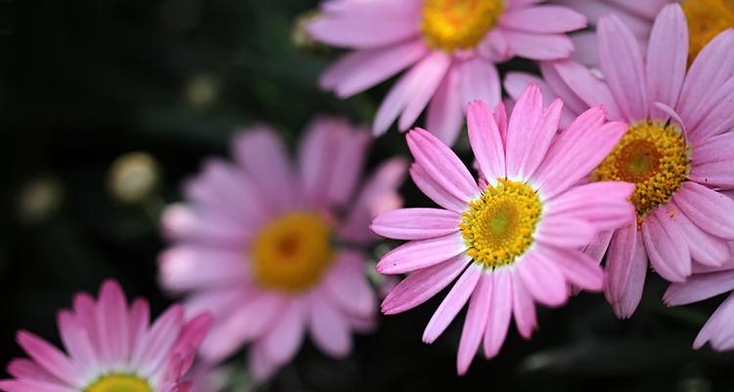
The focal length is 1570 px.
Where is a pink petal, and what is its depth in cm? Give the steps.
Pixel: (666, 58)
Edge pixels: (660, 117), (673, 4)
Size in the image = √((673 - 660)² + (117 - 4)²) = 114 px
True size ≈ 2.0 cm
Depth = focal length · true size / size in the image = 1570 · 2.0 / 114 = 27.5 cm
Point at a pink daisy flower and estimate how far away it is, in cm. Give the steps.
Pixel: (503, 220)
Edge pixels: (423, 339), (599, 108)
Size in the image = √((599 - 423)² + (339 - 108)²) = 290 px
True size ≈ 4.9 cm
Depth = focal length · true size / size in the image = 1570 · 4.9 / 290 = 26.5 cm
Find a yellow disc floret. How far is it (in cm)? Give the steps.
Pixel: (648, 164)
Edge pixels: (632, 202), (678, 128)
Size in the image = √((678 - 632)² + (202 - 128)²) = 87 px
True size ≈ 1.5 cm
Depth = focal length · true size / size in the image = 1570 · 1.5 / 87 = 27.1 cm
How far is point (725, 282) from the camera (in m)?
0.262
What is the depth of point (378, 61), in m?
0.321
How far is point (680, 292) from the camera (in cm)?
26.5
